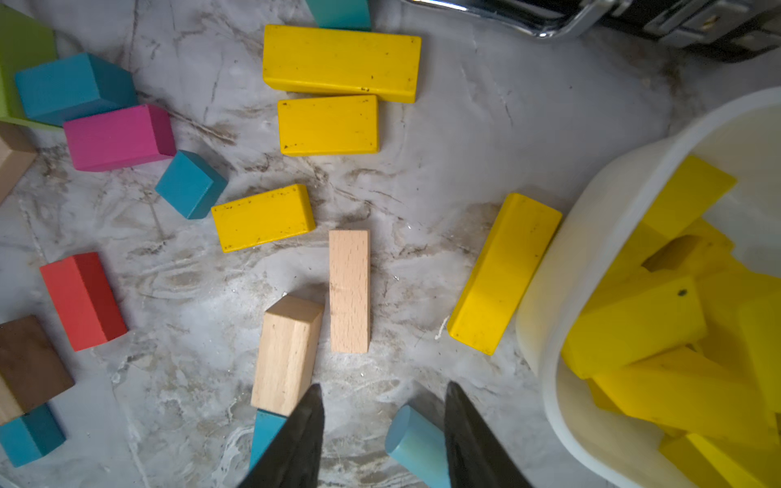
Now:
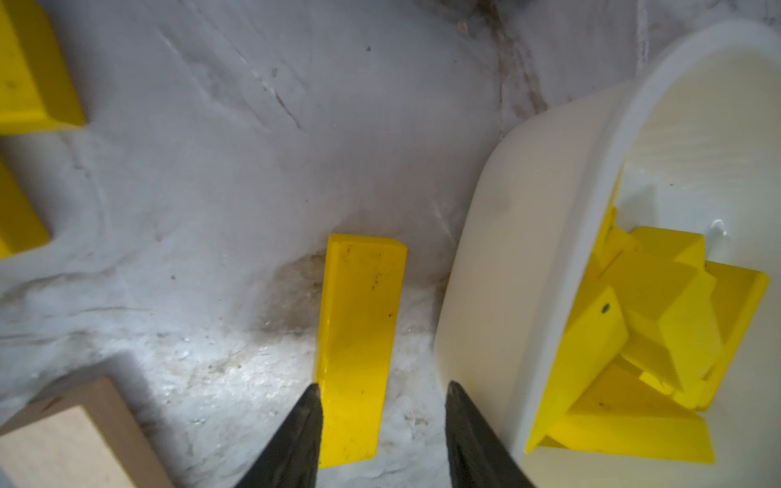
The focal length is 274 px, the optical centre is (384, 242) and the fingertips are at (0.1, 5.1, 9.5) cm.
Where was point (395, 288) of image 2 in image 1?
[545, 237]
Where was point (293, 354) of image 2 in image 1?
[458, 263]
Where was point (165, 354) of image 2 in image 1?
[397, 229]
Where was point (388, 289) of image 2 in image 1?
[540, 237]
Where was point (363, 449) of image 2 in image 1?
[486, 343]
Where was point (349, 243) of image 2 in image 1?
[525, 197]
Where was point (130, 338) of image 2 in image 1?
[386, 214]
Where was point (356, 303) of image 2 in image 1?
[516, 238]
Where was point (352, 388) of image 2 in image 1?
[494, 296]
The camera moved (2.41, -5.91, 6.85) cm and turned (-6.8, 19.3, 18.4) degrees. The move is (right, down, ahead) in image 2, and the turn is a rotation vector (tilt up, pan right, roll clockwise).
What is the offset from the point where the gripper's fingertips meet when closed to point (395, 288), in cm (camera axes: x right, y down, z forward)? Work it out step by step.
In image 1: (545, 237)
Lens distortion: small
With the camera's turn undone = (545, 237) rotated by (6.8, -19.3, -18.4) degrees = (428, 175)
Parallax in y = 175 - 288 = -113 px
Pixels from centre = 175 - 242 = -67 px
Depth = (focal length × move down - pixels from centre × move ahead) / parallax = (274 × (-5.91) - (-67) × 6.85) / (-113) = (-1619.34 - (-458.95)) / (-113) = -1160.39 / (-113) = 10.3 cm
Right of the camera = (x - centre x) × depth / focal length = (395 - 384) × 10.3 / 274 = 0.4 cm
Down from the camera = (y - centre y) × depth / focal length = (288 - 242) × 10.3 / 274 = 1.7 cm
Offset = (right, down, depth) - fingertips = (0.4, 1.7, 10.3) - (0.1, 5.1, 9.5) = (0.3, -3.4, 0.8) cm
Between the fingers? no
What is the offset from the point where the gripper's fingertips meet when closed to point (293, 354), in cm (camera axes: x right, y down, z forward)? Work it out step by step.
In image 1: (458, 263)
Lens distortion: small
With the camera's turn undone = (458, 263) rotated by (6.8, -19.3, -18.4) degrees = (363, 221)
Parallax in y = 221 - 354 = -133 px
Pixels from centre = 221 - 242 = -21 px
Depth = (focal length × move down - pixels from centre × move ahead) / parallax = (274 × (-5.91) - (-21) × 6.85) / (-133) = (-1619.34 - (-143.85)) / (-133) = -1475.49 / (-133) = 11.1 cm
Right of the camera ≈ -3.7 cm
Down from the camera ≈ 4.2 cm
Offset = (right, down, depth) - fingertips = (-3.7, 4.2, 11.1) - (0.1, 5.1, 9.5) = (-3.8, -0.9, 1.6) cm
Between the fingers? no
